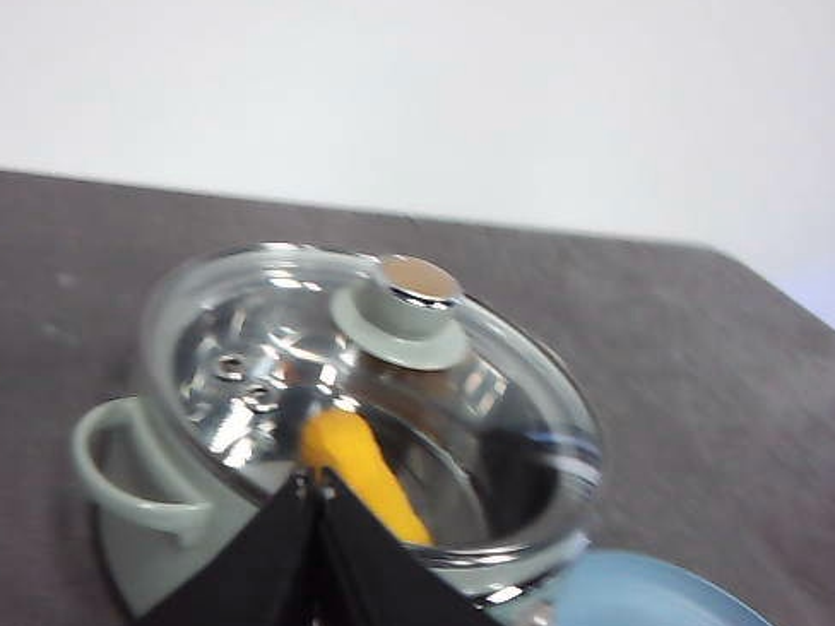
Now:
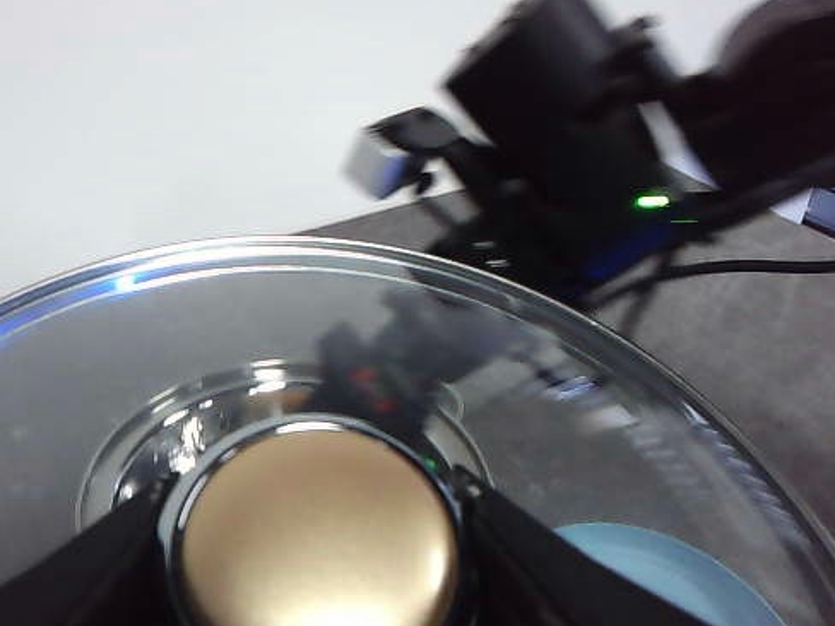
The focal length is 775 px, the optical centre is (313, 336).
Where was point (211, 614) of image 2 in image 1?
moved
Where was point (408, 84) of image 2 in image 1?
[554, 90]
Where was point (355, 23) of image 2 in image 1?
[529, 4]
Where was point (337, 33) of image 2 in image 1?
[509, 8]
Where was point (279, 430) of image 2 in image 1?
moved
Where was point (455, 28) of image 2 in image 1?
[621, 50]
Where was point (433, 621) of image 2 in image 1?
moved
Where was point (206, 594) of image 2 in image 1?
moved
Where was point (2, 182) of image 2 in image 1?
[131, 27]
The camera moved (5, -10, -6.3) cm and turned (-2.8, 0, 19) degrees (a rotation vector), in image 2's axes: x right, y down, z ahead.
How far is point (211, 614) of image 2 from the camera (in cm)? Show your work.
Match in image 1: it moved, so can't triangulate
Depth by eye ≈ 9.3 cm
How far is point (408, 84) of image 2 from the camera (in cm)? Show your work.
Match in image 1: (554, 90)
Lens distortion: small
Corrected for the turn = (554, 90) rotated by (2.8, 0, -19) degrees = (457, -19)
Parallax in y = -19 - 84 = -103 px
Pixels from centre = -19 - 336 = -355 px
Depth = (focal length * move down - pixels from centre * move ahead) / parallax = (775 * (-10) - (-355) * (-6.3)) / (-103) = (-7750 - 2236.5) / (-103) = -9986.5 / (-103) = 97.0 cm
